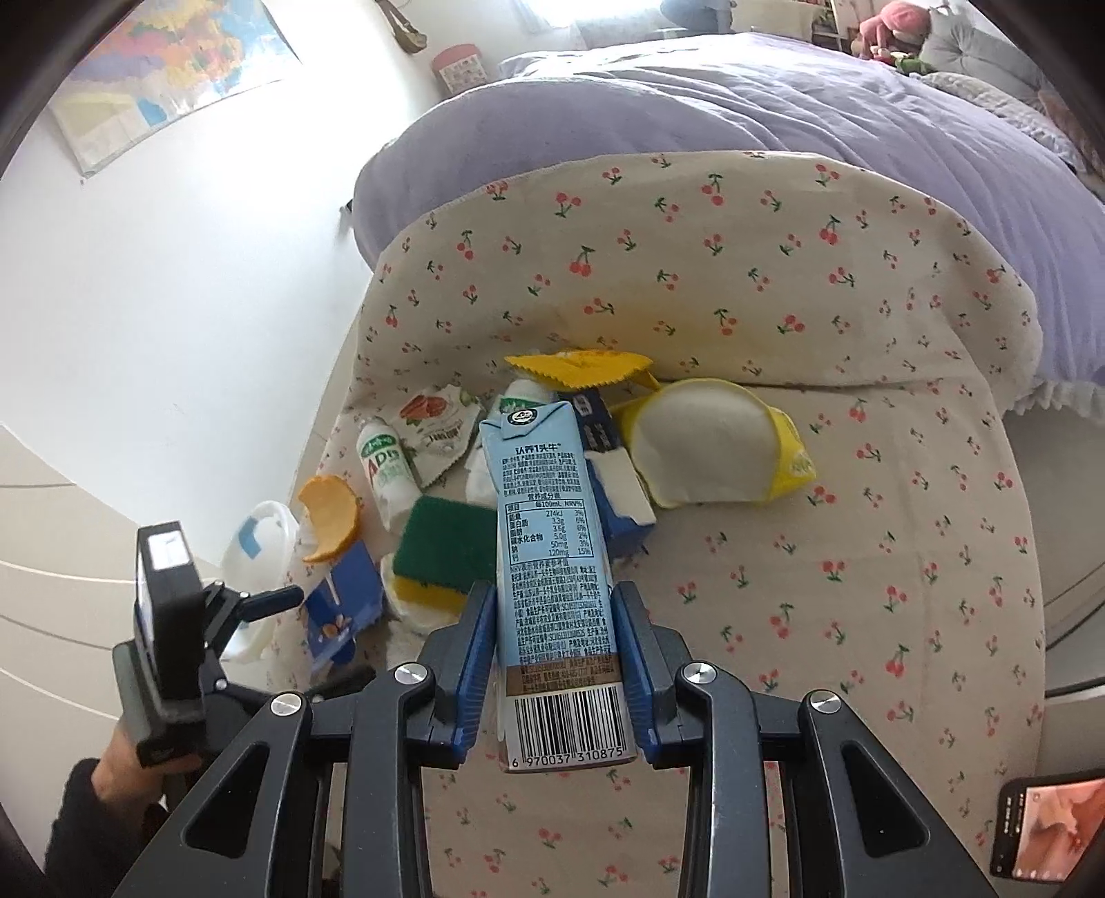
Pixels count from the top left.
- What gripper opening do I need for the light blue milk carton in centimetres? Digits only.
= 3.0
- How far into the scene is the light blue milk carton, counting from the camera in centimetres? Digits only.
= 9.1
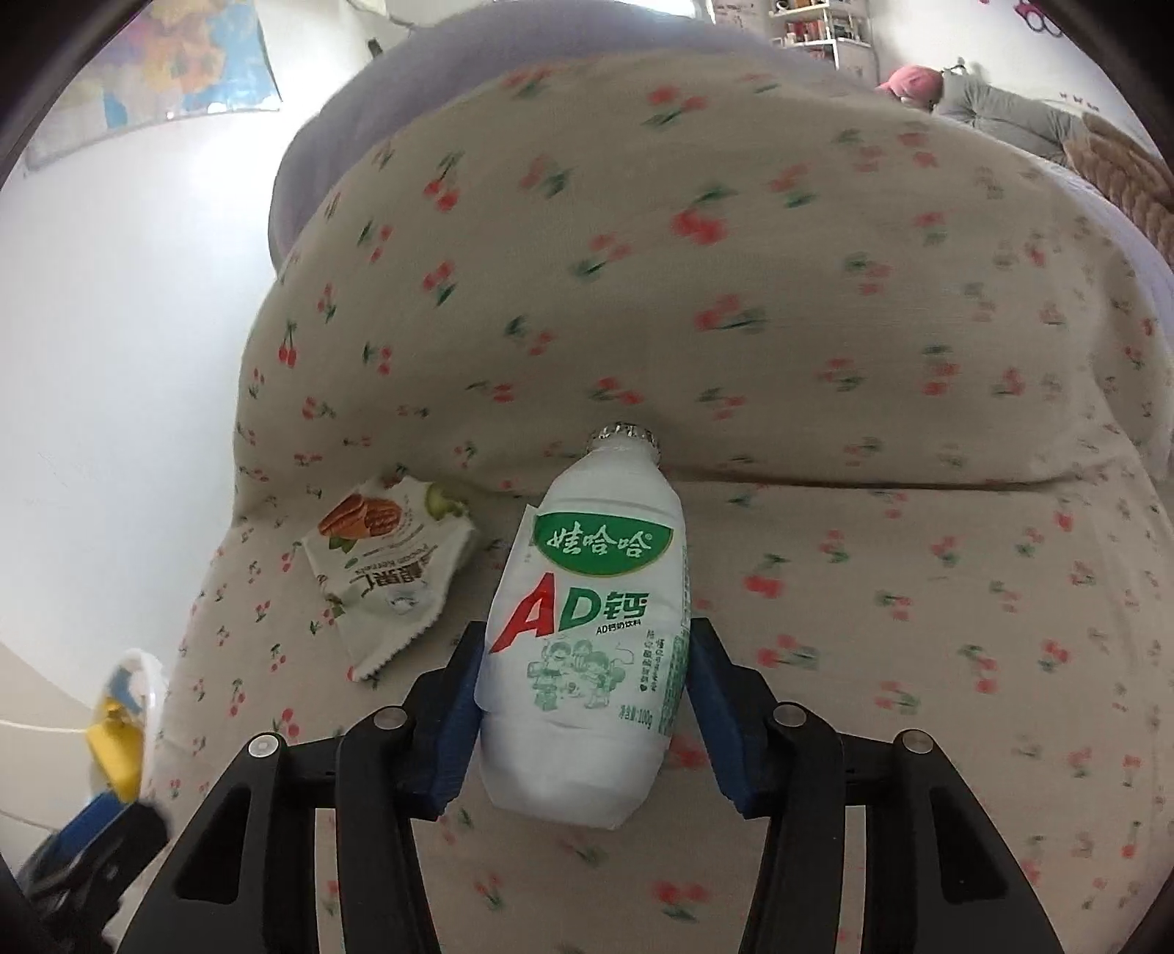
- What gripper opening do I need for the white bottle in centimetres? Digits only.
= 5.0
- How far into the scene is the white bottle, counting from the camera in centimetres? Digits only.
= 9.2
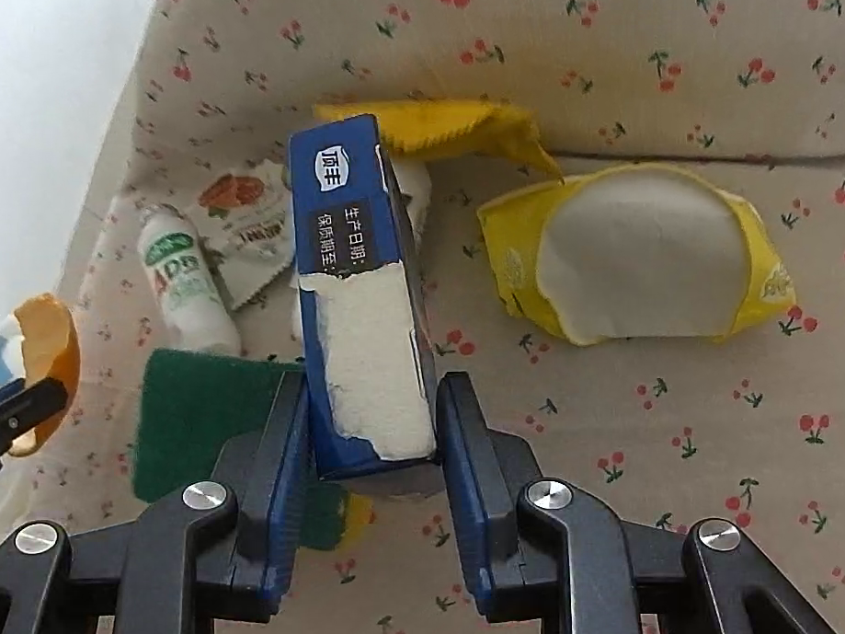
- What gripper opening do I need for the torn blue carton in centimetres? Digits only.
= 2.6
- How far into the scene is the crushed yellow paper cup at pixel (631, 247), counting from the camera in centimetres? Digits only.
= 18.0
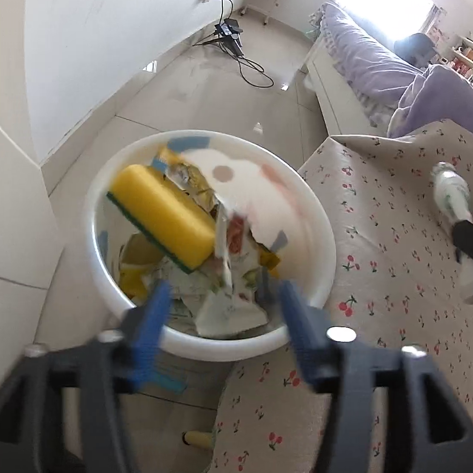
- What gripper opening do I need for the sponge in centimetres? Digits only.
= 4.1
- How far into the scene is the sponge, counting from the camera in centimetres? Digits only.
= 17.3
